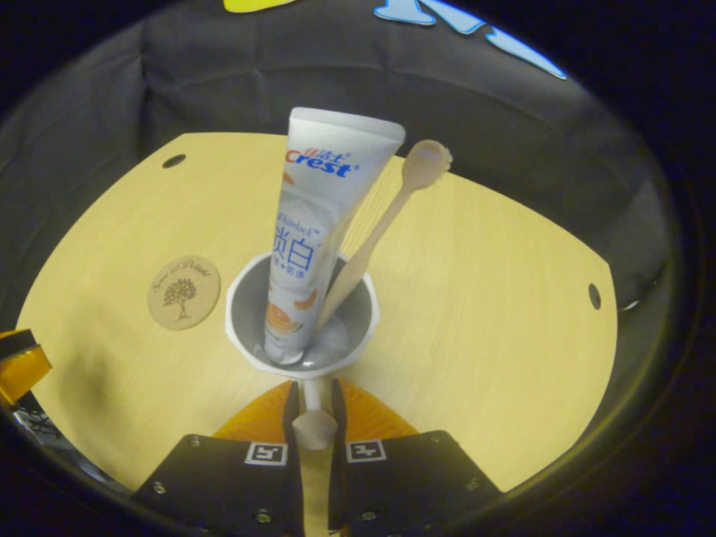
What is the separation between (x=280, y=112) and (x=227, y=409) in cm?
57.8

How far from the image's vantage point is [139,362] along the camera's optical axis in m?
0.145

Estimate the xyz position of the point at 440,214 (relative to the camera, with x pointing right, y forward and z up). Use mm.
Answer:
(115, 307, 82)

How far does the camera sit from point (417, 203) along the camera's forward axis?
31.4 centimetres

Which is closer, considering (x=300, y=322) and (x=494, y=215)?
(x=300, y=322)

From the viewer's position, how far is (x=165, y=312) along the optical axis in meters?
0.181

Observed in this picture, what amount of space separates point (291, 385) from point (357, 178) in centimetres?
12.9

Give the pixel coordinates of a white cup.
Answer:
[252,350]

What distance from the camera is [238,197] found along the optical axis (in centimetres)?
28.4

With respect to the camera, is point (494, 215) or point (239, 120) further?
point (239, 120)

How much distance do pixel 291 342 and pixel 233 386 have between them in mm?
97

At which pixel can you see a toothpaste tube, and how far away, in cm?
(319, 223), 8.4 cm

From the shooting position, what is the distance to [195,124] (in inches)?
17.33

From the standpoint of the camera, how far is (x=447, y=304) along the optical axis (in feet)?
0.757

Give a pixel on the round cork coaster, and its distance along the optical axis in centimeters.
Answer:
[183, 291], 19.7 centimeters

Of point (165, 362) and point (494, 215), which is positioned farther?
point (494, 215)

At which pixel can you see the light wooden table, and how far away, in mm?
(491, 297), 242 mm

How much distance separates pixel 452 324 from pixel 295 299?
0.569 feet

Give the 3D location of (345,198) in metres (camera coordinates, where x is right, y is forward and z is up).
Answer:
(-0.004, 0.081, 0.028)

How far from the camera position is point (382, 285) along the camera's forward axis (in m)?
0.235

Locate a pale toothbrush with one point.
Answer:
[372, 239]

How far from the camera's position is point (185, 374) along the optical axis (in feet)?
0.506
